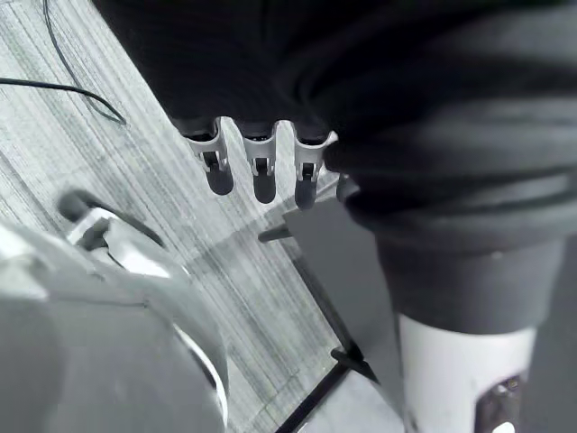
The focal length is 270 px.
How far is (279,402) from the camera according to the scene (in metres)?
0.665

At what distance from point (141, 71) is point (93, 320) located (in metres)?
0.118

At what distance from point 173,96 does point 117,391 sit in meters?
0.130

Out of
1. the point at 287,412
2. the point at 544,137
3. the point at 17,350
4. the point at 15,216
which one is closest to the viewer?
the point at 544,137

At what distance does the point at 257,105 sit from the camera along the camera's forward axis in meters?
0.079

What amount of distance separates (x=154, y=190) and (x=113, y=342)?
0.463m

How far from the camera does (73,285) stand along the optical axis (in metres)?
0.140

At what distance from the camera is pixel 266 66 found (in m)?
0.061

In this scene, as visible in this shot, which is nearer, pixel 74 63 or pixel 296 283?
pixel 74 63

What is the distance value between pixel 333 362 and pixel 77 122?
79.0 centimetres

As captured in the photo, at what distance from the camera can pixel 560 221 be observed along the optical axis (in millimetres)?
42

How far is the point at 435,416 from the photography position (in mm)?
65

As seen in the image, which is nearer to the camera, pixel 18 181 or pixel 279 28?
pixel 279 28

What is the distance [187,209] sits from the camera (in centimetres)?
56.6

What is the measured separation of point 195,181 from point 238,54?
557mm

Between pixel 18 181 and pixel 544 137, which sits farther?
pixel 18 181

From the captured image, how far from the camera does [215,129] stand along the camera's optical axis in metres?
0.120

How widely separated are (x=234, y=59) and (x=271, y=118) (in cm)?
2.5

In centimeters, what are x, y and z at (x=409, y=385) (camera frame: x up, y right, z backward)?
(-4.0, 2.9, -6.9)

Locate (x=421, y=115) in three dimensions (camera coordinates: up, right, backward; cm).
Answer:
(1.9, 2.1, -4.6)

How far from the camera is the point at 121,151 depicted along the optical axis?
51.5cm

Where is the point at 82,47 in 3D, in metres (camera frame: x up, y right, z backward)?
(0.330, -0.390, -0.493)

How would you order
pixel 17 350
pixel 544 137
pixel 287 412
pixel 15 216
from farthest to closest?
pixel 287 412 > pixel 15 216 > pixel 17 350 > pixel 544 137
